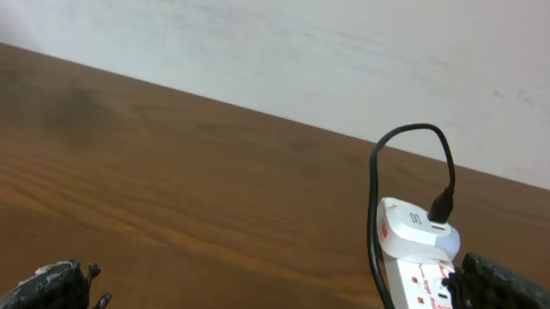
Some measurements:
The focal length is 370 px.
Which is nearer to us in this shot, the spot at 2,109 or the socket at 422,281?
socket at 422,281
Which is nearer to us in this shot, the spot at 113,170 or the spot at 325,147?
spot at 113,170
Which is nearer to us in this shot, the spot at 302,178 or the spot at 242,117?
spot at 302,178
How far away from the viewer does the spot at 232,71 sit, in inches? Just the number.
23.7
How far off is the spot at 154,10 from whoever took this picture, in inches? Just the number.
22.5
how far between the socket at 422,281 and the spot at 2,109
Use inches. Just the number.
20.6
Report the point-to-point distance between the spot at 302,178 and the spot at 325,147. Use inches. Just the number.
4.0
